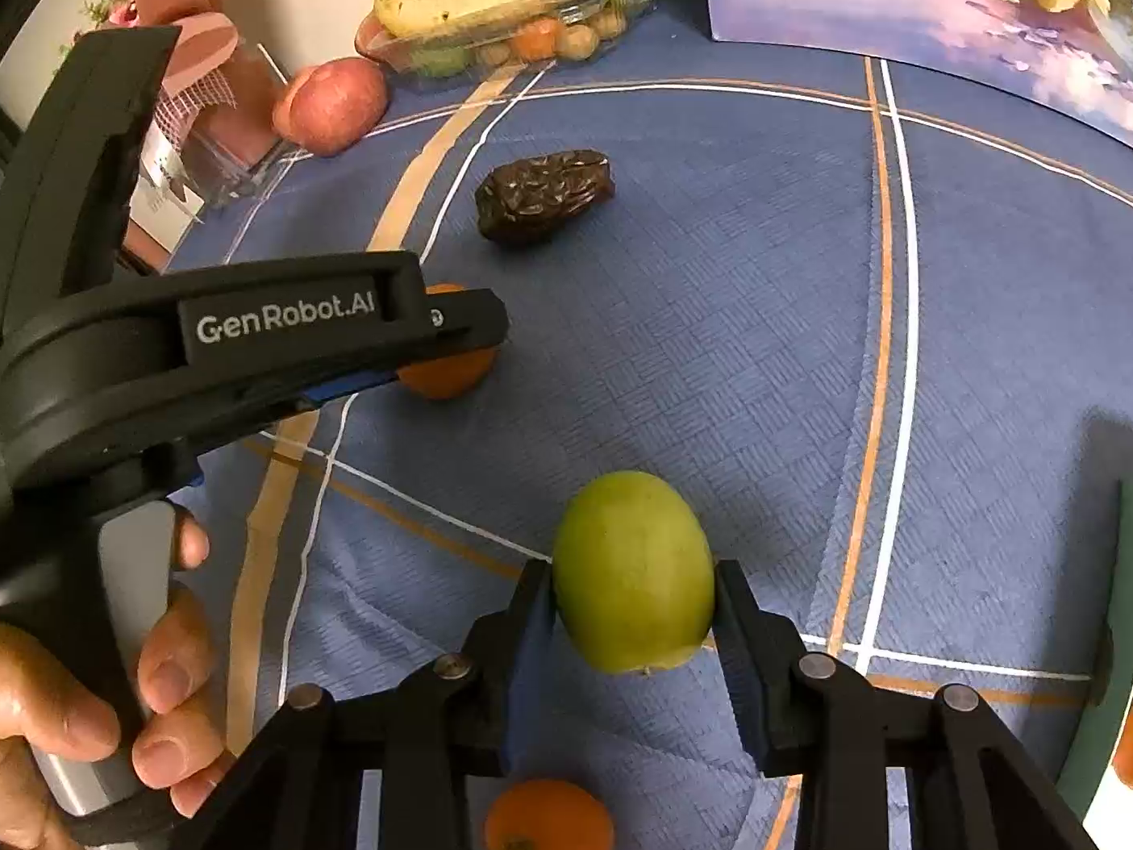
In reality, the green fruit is 0.036 m wide.
